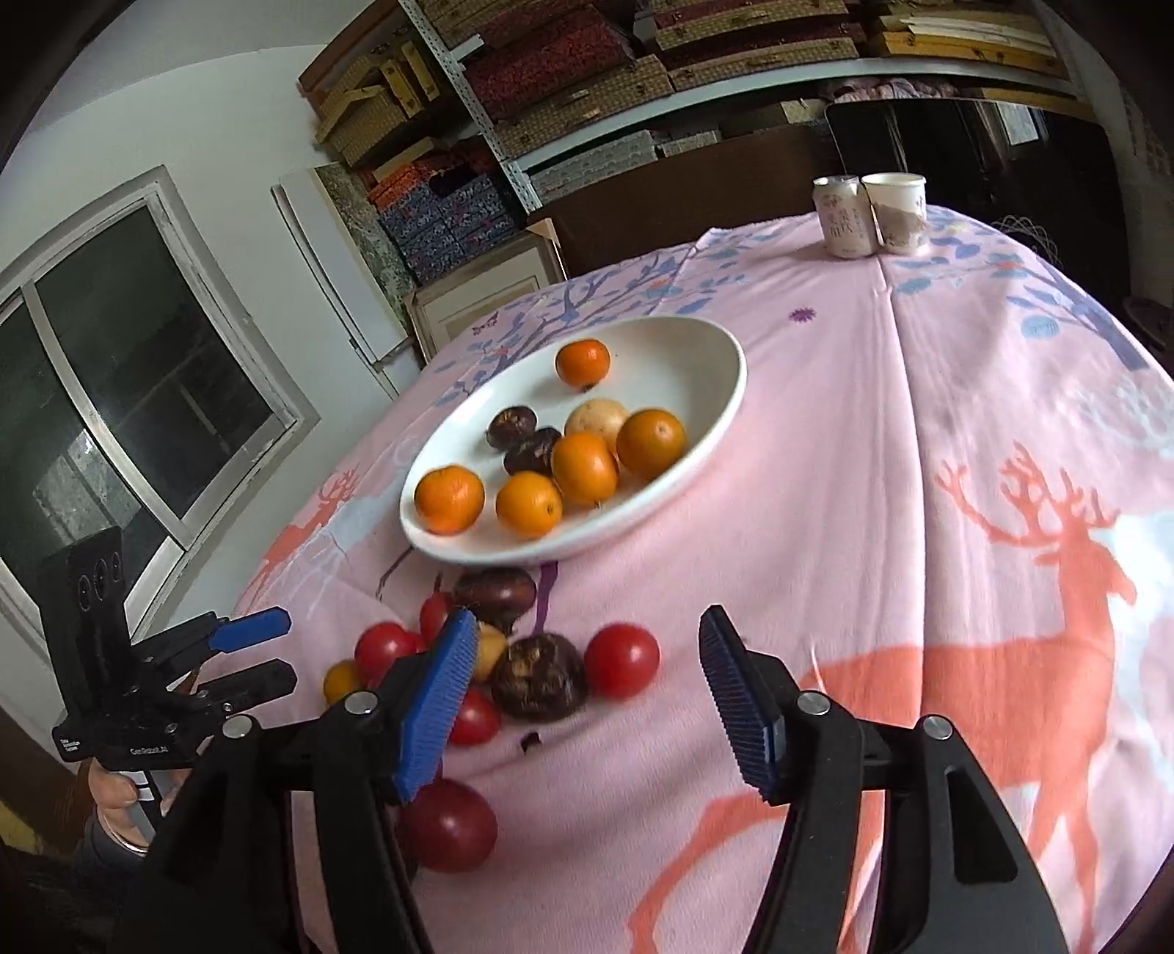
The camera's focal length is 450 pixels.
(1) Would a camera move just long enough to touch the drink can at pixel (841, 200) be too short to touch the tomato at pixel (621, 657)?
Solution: no
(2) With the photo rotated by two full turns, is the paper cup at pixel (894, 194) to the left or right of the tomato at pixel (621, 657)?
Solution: right
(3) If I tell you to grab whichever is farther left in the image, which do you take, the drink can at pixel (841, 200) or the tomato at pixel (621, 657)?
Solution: the tomato
